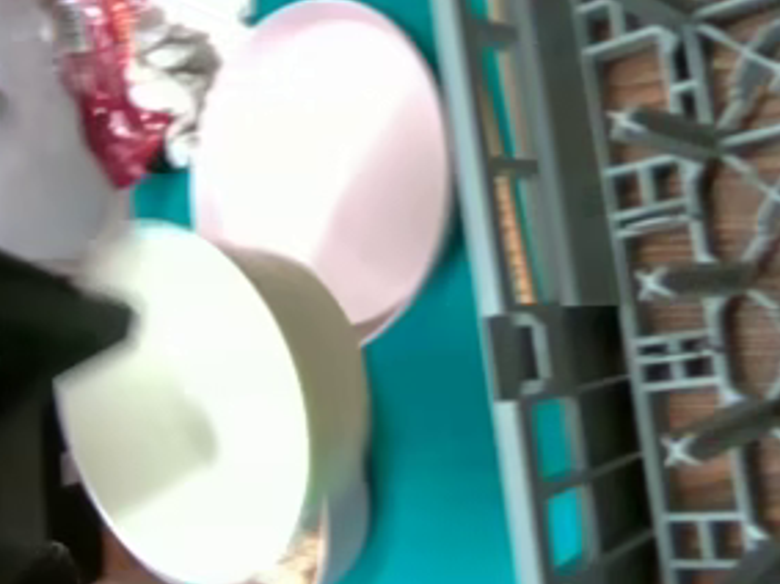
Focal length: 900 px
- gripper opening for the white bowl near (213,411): 104 mm
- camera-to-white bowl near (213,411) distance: 326 mm
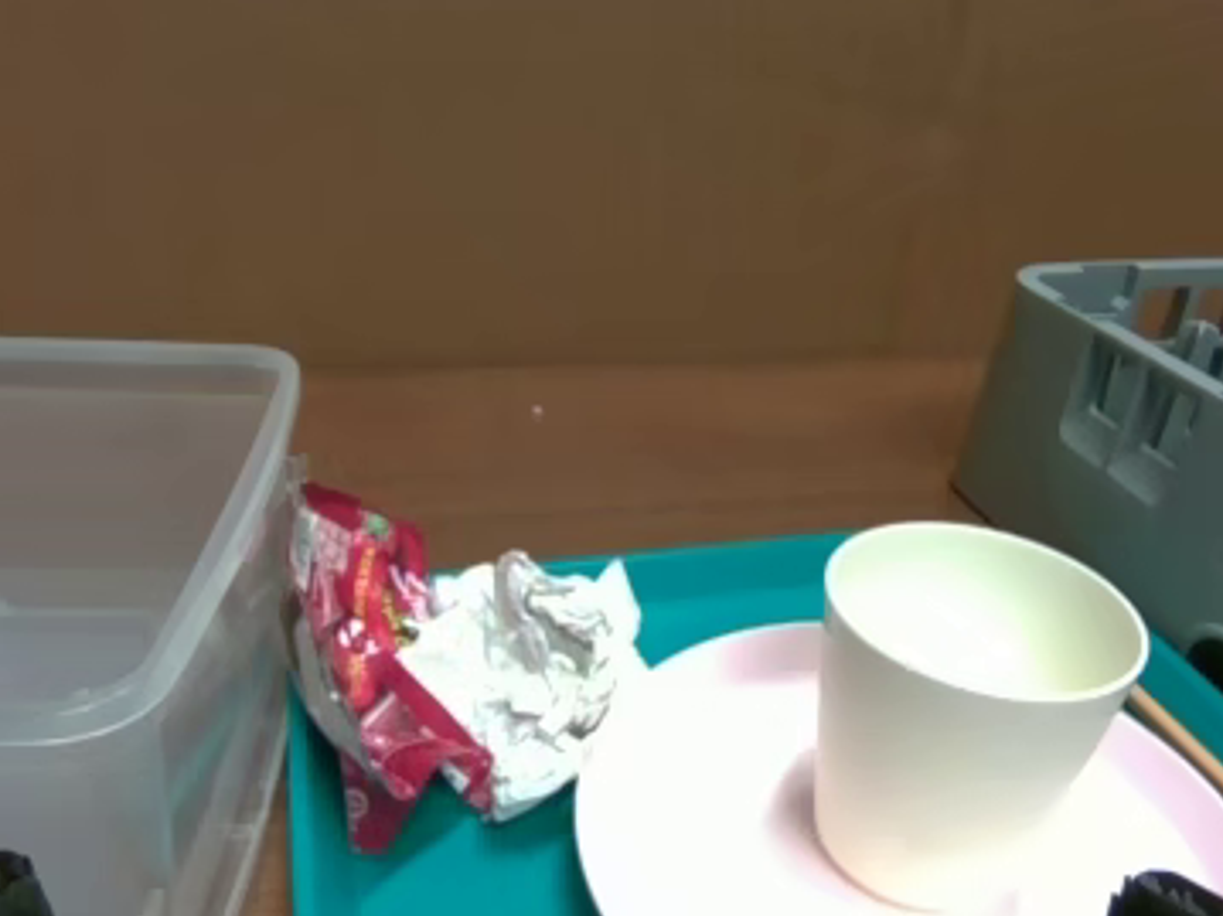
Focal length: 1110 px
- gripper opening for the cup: 66 mm
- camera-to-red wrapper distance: 310 mm
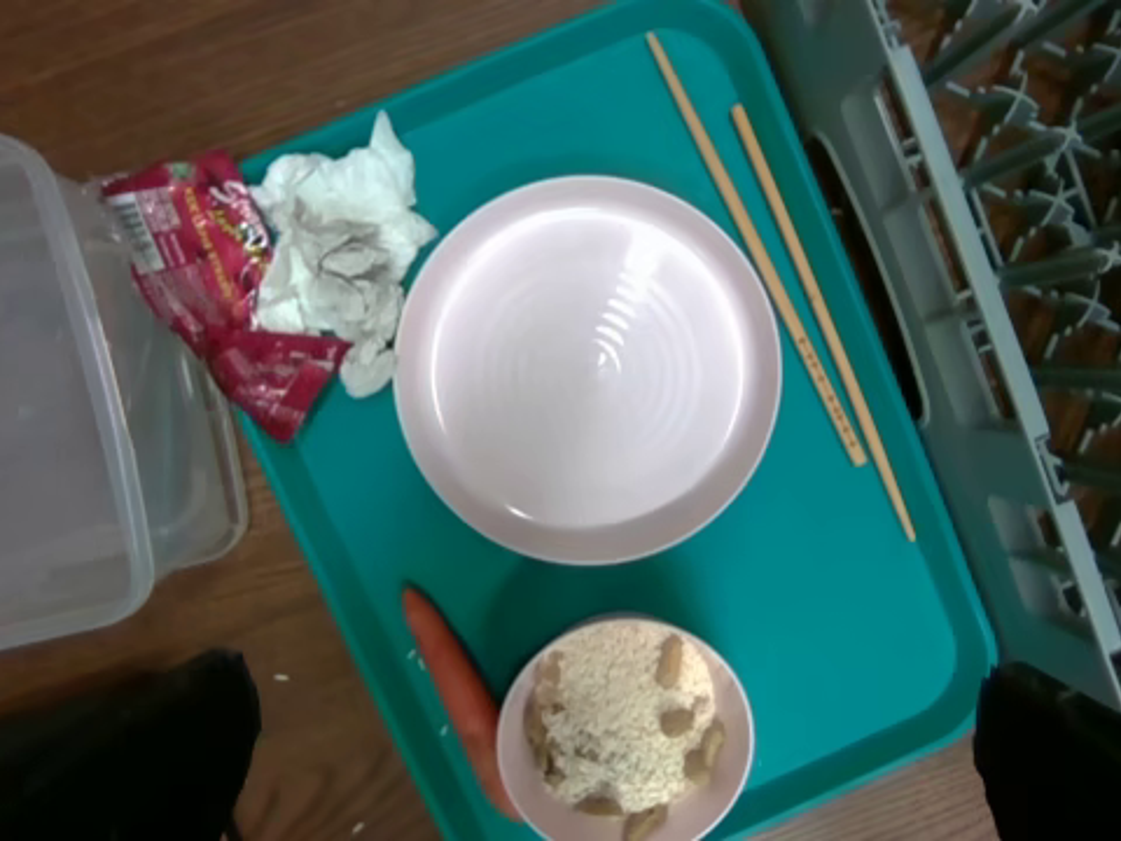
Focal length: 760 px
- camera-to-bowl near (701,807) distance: 370 mm
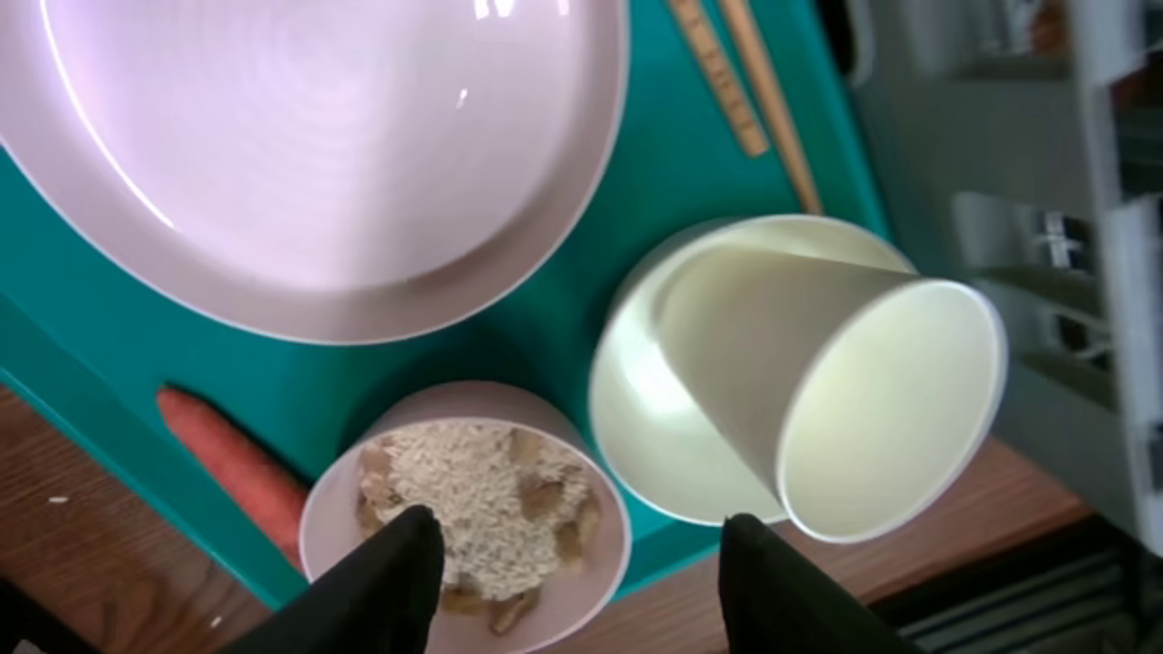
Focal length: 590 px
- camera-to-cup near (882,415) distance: 173 mm
